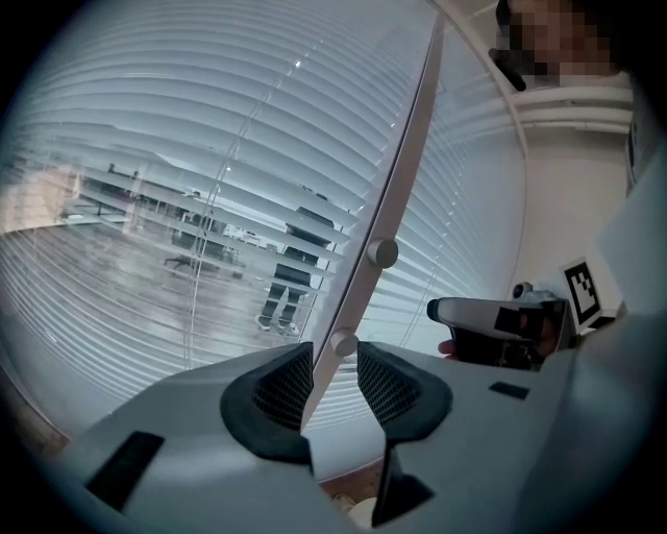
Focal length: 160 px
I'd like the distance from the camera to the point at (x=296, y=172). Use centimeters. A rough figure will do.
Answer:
13
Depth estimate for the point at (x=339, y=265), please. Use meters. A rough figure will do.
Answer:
0.17
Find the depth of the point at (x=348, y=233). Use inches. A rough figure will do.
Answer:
7
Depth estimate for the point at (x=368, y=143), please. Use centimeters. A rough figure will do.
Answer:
15
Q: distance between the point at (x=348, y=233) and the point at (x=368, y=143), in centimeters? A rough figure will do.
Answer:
11
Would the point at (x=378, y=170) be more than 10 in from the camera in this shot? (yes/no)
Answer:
no
